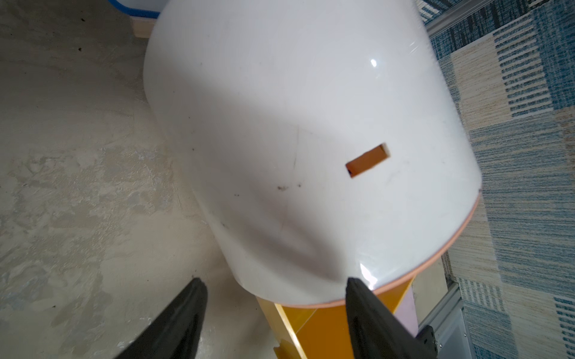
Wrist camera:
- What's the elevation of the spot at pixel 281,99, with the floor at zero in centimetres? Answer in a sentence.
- It's 22.0cm up.
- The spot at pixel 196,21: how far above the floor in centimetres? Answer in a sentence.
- It's 20.0cm up.
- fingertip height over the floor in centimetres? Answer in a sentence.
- The drop is 20.8cm.
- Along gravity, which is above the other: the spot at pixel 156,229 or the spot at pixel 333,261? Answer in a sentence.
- It's the spot at pixel 333,261.
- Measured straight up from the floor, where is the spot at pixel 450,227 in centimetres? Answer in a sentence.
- Its height is 24.7cm.
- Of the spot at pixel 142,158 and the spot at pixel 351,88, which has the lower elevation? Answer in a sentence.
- It's the spot at pixel 142,158.
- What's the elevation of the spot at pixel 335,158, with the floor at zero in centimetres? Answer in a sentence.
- Its height is 22.8cm.
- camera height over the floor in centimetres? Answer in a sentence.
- The camera is at 29.5cm.
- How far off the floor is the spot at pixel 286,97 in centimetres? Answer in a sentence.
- Its height is 22.2cm.
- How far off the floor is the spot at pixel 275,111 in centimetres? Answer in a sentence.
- Its height is 21.8cm.
